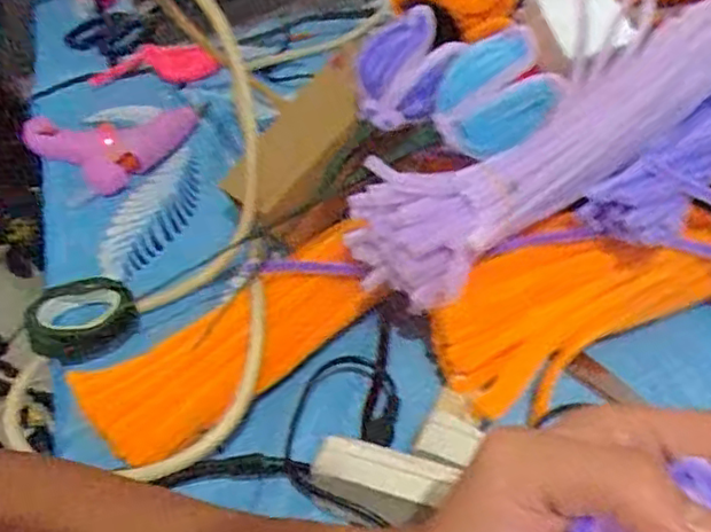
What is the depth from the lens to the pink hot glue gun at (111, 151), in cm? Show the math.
Opposite edges: (22, 139), (197, 125)
Actual size across the line of sight ≈ 14.4 cm
Size in pixels = √((197 - 22)² + (139 - 125)²) = 176 px
Focal length ≈ 700 px
Distance from the camera = focal length × actual size / size in pixels = 700 × 14.4 / 176 = 57.3 cm
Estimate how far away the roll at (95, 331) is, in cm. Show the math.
Opposite edges: (23, 317), (139, 317)
Actual size across the line of sight ≈ 7.0 cm
Size in pixels = 139 - 23 = 116 px
Distance from the camera = focal length × actual size / size in pixels = 700 × 7.0 / 116 = 42.2 cm
